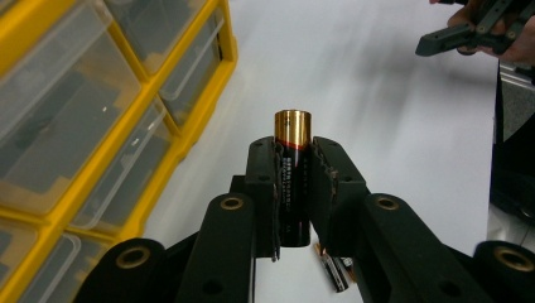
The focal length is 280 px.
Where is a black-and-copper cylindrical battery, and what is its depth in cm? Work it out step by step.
Pixel: (292, 120)
Edge pixels: (293, 110), (293, 246)
Size in pixels = 246 - 110 = 136 px
True size ≈ 4.5 cm
Distance = focal length * true size / size in pixels = 280 * 4.5 / 136 = 9.3 cm
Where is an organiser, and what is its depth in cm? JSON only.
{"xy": [154, 20], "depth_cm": 20.6}
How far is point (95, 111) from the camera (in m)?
0.18
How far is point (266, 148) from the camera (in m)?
0.09
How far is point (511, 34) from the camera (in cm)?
23.4
